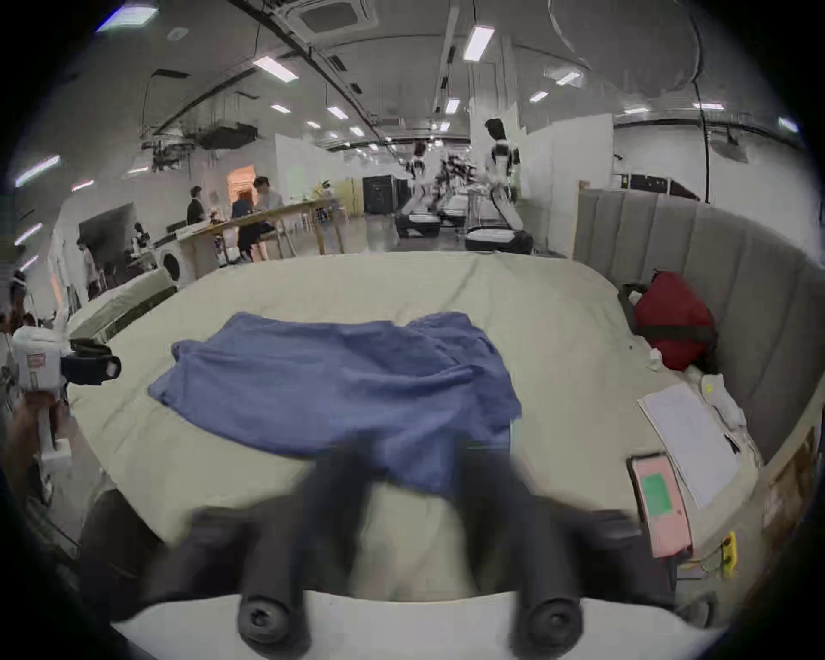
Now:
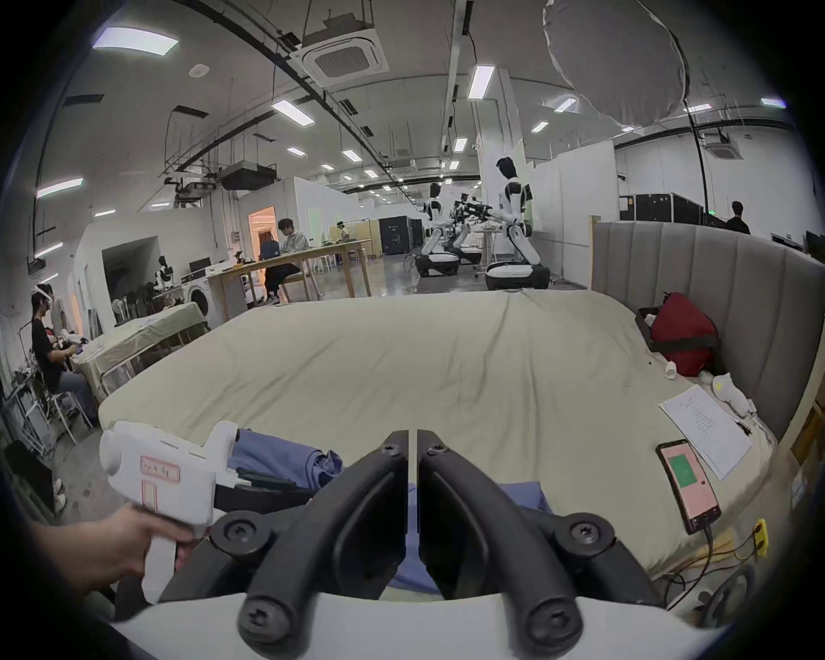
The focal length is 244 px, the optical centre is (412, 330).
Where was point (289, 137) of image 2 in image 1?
[272, 94]
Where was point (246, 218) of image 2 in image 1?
[225, 178]
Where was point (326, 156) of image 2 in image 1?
[311, 113]
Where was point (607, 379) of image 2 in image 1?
[577, 362]
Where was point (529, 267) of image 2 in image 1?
[510, 232]
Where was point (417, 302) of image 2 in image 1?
[379, 260]
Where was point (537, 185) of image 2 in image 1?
[528, 151]
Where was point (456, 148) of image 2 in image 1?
[448, 110]
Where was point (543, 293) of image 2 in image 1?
[517, 257]
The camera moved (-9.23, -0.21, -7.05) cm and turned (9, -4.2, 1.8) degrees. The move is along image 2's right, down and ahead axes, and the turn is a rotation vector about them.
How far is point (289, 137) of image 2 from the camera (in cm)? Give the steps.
Same point in image 1: (272, 94)
Lens distortion: too large to triangulate
Depth ≈ 578.0 cm
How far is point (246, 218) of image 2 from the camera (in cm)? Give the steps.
Same point in image 1: (225, 178)
Lens distortion: too large to triangulate
Depth ≈ 621.5 cm
